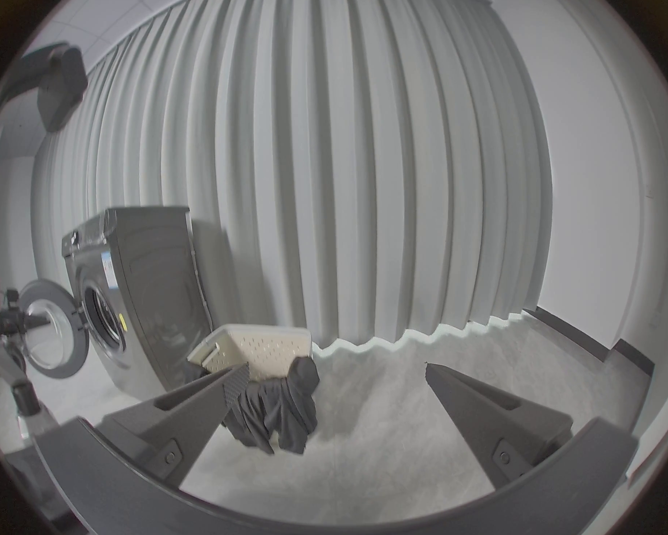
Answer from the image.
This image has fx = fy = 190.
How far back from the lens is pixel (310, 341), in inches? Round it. 23in
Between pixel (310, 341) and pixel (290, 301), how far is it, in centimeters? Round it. 40cm
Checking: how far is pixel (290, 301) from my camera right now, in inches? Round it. 38in
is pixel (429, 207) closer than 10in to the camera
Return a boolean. False
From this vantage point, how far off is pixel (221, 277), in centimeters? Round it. 95cm
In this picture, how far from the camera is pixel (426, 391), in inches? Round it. 27in
